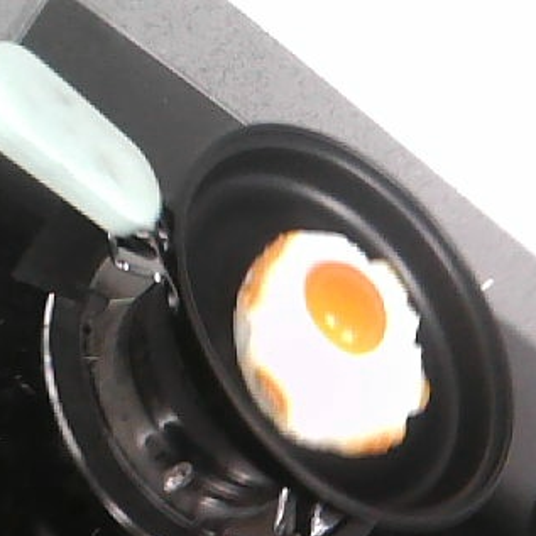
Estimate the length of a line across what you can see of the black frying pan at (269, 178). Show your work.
Actual size ≈ 16.5 cm
Edges: (193, 173), (491, 484)
Apparent size = √((491 − 193)² + (484 − 173)²) = 431 px
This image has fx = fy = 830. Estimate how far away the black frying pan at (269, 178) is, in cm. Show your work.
Distance = focal length × actual size / apparent size = 830 × 16.5 / 431 = 31.8 cm
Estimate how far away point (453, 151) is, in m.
0.570
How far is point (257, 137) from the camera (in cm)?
31.9
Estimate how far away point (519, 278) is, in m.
0.611
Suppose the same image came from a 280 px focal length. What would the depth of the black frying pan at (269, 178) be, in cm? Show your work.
Distance = focal length × actual size / apparent size = 280 × 16.5 / 431 = 10.7 cm
